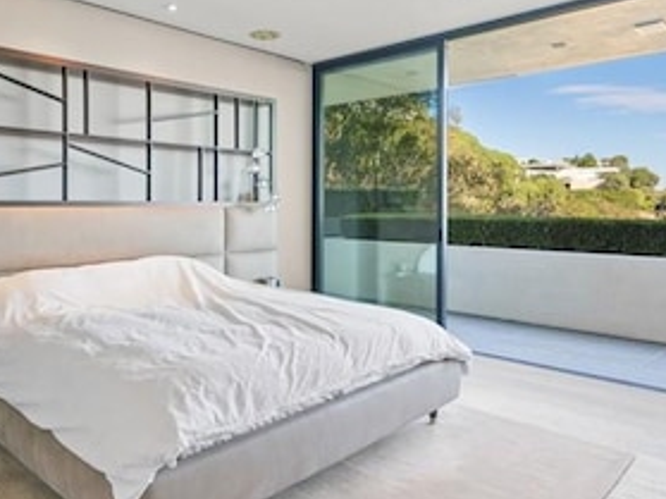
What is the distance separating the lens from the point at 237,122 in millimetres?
5225

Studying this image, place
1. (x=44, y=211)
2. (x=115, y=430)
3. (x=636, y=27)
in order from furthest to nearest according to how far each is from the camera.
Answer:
1. (x=636, y=27)
2. (x=44, y=211)
3. (x=115, y=430)

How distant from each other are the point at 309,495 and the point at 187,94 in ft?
11.4

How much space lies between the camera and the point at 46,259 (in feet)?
12.0

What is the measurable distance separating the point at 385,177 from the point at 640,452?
10.4 ft

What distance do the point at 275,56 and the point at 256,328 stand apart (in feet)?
11.9

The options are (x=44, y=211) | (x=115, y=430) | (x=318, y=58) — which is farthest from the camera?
(x=318, y=58)

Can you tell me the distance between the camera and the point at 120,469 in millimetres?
1920

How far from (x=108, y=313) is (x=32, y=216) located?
1.01m

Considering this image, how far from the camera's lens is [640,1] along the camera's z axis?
14.1ft

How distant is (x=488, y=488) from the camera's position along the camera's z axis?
2779mm

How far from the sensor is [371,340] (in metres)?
2.89

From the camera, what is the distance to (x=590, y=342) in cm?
603

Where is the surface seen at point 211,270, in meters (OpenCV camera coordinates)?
(-0.96, 0.15, 4.20)

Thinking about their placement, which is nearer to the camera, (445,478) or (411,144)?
(445,478)

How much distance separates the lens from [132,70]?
437 cm

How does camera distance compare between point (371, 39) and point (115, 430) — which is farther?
point (371, 39)

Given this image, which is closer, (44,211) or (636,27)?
(44,211)

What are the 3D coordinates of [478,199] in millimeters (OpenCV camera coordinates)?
(1972, -728, 7950)

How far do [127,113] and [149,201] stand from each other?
2.37 ft

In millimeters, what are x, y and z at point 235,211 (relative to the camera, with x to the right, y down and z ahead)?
(-927, -361, 4992)

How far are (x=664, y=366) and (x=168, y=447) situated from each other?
475cm

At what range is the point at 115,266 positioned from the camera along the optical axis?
3.77 metres
